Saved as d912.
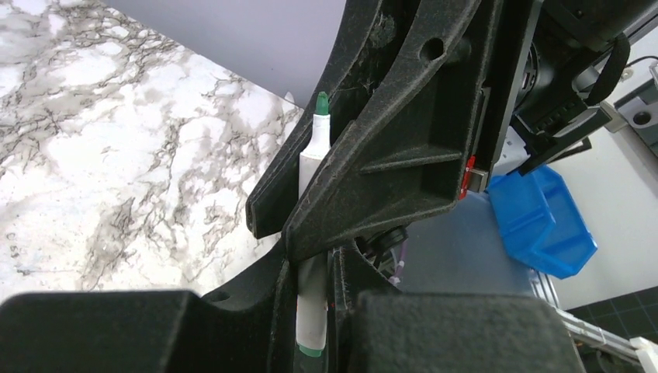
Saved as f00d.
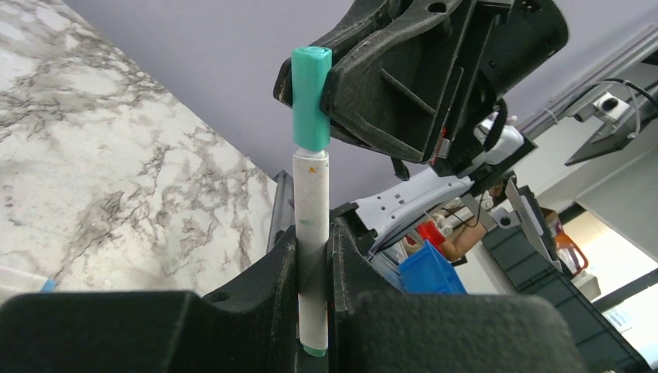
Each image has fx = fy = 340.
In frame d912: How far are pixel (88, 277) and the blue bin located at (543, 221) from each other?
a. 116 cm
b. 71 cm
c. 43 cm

b.

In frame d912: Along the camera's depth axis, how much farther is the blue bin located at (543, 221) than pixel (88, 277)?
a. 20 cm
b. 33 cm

b.

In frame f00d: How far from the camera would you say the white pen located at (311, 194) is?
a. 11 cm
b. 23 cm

a.

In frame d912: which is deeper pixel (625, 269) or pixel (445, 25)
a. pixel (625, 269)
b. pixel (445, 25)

a.

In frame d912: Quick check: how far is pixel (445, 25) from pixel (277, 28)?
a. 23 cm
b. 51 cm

b.

